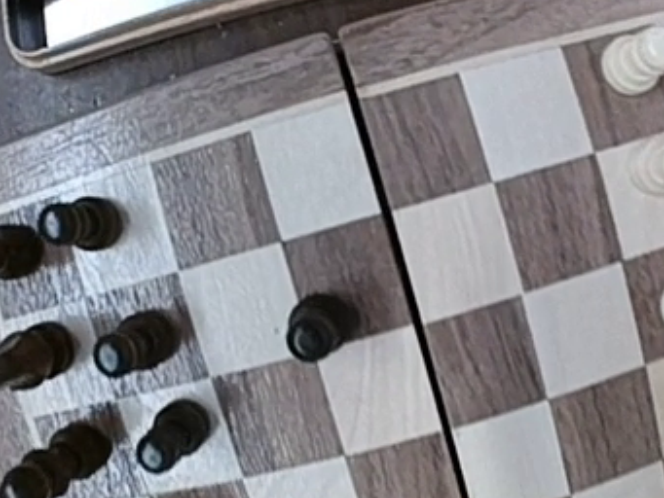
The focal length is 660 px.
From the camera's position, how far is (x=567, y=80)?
0.168 meters

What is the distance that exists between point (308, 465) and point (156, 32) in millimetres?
136

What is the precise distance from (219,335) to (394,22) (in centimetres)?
9.7

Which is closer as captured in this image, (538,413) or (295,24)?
(538,413)

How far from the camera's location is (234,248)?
17.6cm

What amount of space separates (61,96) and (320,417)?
0.435 feet

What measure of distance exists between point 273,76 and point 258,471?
109mm

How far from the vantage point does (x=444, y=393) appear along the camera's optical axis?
0.173m

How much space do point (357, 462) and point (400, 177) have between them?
0.256 feet

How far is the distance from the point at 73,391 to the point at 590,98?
169 millimetres

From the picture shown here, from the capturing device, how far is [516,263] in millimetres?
171

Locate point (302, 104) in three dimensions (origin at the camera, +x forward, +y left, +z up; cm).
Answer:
(17.3, 0.8, 3.8)

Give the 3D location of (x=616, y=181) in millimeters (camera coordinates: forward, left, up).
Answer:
(168, -77, 18)

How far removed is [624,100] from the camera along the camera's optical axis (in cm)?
16.7

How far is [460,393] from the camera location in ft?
0.567

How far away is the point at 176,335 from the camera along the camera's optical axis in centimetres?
17.8

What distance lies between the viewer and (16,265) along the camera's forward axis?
0.571ft

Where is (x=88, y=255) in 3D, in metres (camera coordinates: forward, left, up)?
(0.179, 0.069, -0.002)

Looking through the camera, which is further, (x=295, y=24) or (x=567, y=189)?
(x=295, y=24)

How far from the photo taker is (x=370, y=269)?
0.173 m
